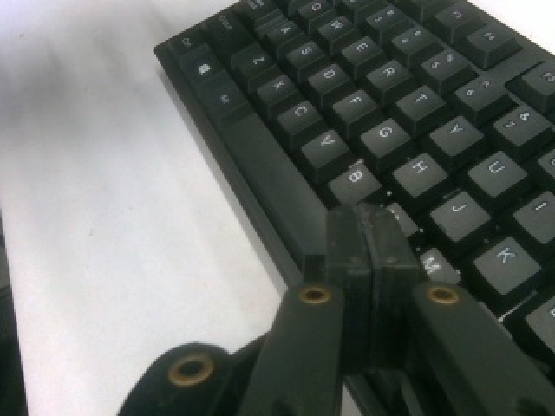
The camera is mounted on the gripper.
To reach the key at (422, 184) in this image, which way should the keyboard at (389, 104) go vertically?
down

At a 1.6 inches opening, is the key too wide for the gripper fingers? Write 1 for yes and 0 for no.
0

